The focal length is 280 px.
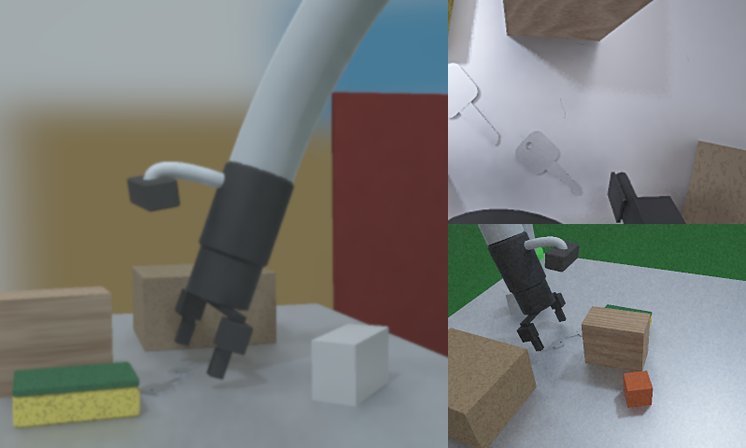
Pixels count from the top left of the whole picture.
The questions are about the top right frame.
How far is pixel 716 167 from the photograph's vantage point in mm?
153

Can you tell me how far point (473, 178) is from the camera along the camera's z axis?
13.7cm

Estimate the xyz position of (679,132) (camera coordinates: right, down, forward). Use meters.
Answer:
(0.052, 0.012, 0.172)

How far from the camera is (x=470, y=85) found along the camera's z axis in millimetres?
134

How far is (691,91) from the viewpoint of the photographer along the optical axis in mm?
174

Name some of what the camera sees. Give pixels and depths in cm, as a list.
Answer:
- key [458,98]: 13.2 cm

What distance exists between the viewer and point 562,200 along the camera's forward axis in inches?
5.96

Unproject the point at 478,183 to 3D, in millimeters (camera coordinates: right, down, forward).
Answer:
(-63, 38, 138)

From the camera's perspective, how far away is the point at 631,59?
162 mm

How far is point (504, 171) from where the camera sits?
14.2 centimetres

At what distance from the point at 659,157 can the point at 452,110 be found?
12.2 cm

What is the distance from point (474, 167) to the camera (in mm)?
138
